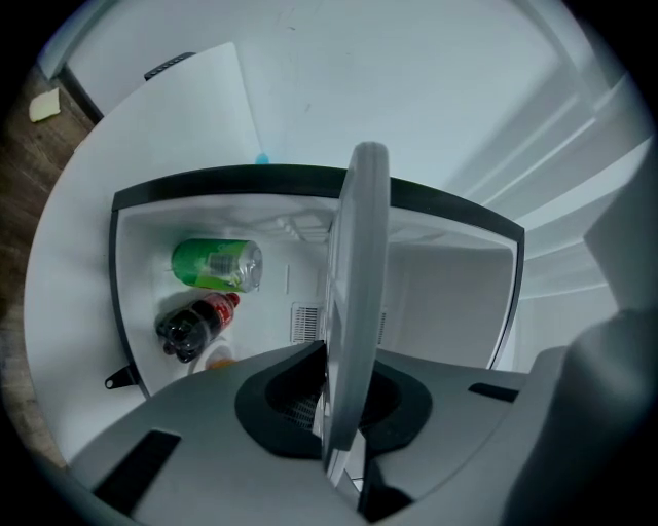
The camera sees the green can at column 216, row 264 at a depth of 15 cm.
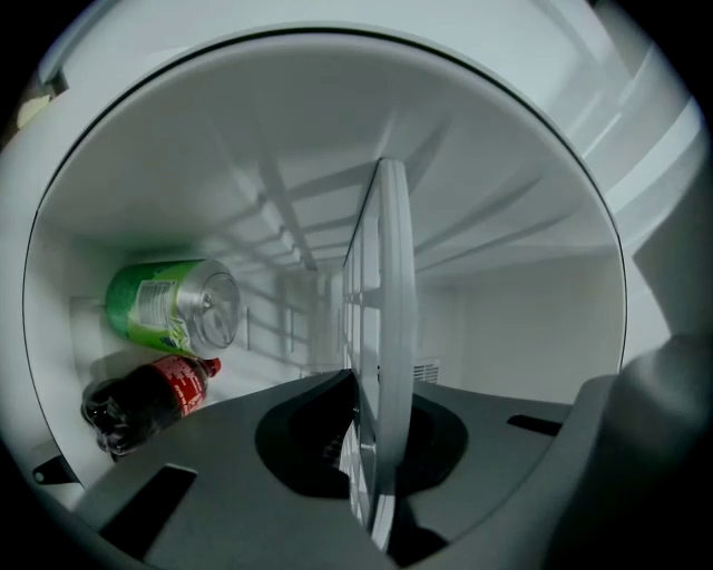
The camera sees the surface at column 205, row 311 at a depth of 7 cm.
